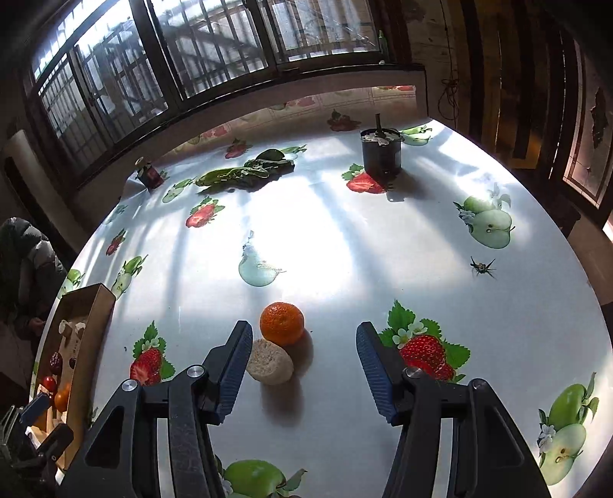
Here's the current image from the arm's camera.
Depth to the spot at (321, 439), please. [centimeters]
approximately 13.3 centimeters
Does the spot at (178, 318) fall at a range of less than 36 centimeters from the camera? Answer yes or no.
yes
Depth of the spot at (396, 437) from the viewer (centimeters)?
approximately 12.1 centimeters
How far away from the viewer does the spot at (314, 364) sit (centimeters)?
approximately 17.2 centimeters
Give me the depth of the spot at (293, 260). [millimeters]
approximately 248 millimeters
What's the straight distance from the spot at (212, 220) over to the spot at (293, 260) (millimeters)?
approximately 167 millimeters
